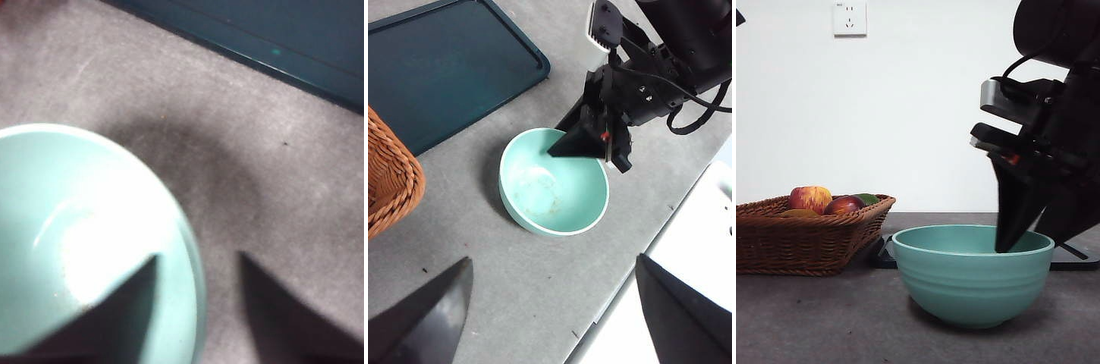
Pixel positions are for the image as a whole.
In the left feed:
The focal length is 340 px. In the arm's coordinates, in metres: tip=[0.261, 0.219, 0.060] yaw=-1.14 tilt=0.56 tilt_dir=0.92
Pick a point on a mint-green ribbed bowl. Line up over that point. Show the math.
Mint-green ribbed bowl: at (24, 228)
Going straight down, the gripper lands at: (200, 263)
Error right in the image ≈ -0.090 m
Error up in the image ≈ 0.010 m
Image right, in the arm's axes = (cos(yaw), sin(yaw)) = (cos(-1.14), sin(-1.14)) = (0.418, -0.909)
Image up, in the arm's axes = (-sin(yaw), cos(yaw)) = (0.909, 0.418)
Move = error right × image right + error up × image up = -0.090 × (0.418, -0.909) + 0.010 × (0.909, 0.418) = (-0.029, 0.086) m
Target = tip + move = (0.261, 0.219) + (-0.029, 0.086) = (0.232, 0.305) m
Distance to move = √((-0.029)² + 0.086²) = 0.091 m
Lined up already (within 0.02 m)? 0.091 ≥ 0.02, so no
